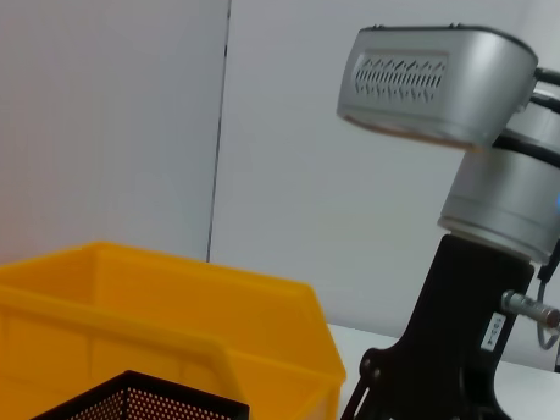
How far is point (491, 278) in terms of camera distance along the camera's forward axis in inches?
13.68

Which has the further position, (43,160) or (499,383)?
(499,383)

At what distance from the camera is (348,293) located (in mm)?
835

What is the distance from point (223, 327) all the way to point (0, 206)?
183 mm

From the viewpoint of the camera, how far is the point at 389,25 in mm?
776

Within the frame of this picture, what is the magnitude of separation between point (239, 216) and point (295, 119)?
0.434ft

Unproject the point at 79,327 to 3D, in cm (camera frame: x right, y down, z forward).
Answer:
(-11.7, 6.9, 43.9)

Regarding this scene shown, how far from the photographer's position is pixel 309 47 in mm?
807

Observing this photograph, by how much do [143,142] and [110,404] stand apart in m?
0.384

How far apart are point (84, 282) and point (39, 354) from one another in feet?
0.376

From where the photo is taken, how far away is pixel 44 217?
595 mm

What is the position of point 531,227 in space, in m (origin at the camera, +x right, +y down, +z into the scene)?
(0.116, 0.008, 0.340)

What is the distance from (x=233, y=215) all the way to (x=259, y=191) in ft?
0.144

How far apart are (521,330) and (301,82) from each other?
1.164ft

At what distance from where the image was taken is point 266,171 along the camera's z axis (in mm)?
844

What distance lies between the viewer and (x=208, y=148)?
2.747ft

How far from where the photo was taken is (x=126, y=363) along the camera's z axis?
431 millimetres

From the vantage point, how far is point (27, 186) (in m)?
0.571

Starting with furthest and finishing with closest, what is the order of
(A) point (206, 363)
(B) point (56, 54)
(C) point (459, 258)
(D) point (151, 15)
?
(D) point (151, 15) > (B) point (56, 54) > (A) point (206, 363) > (C) point (459, 258)

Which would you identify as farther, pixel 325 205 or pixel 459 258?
pixel 325 205

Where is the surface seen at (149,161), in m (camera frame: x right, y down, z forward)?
(-0.126, -0.047, 0.727)

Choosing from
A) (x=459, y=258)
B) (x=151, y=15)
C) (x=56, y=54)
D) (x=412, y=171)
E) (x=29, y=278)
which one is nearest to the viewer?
(x=459, y=258)

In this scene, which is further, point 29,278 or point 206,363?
point 29,278
